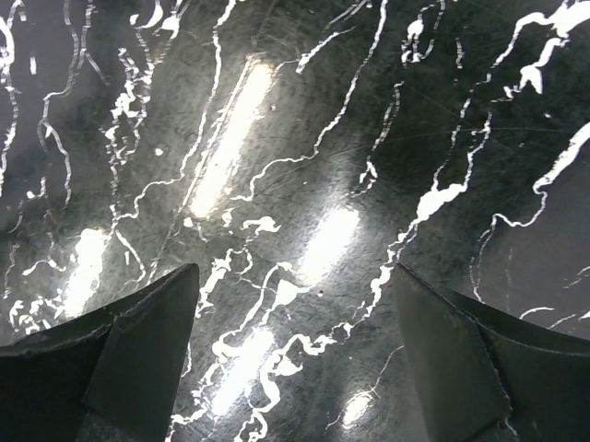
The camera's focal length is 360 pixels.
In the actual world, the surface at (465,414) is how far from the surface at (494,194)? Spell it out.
Thirteen centimetres.
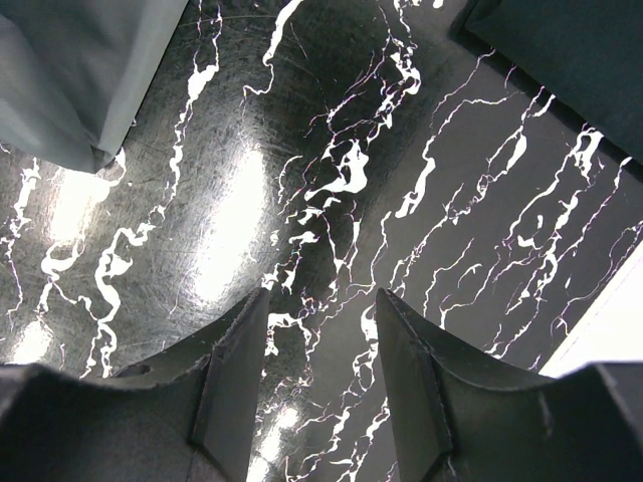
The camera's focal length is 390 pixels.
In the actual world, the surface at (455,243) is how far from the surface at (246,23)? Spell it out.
Twenty-three centimetres.
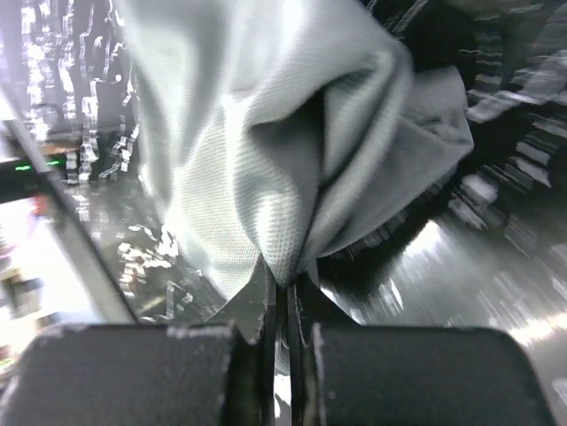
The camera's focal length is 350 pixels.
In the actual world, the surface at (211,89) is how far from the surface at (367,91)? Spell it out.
Nine centimetres.
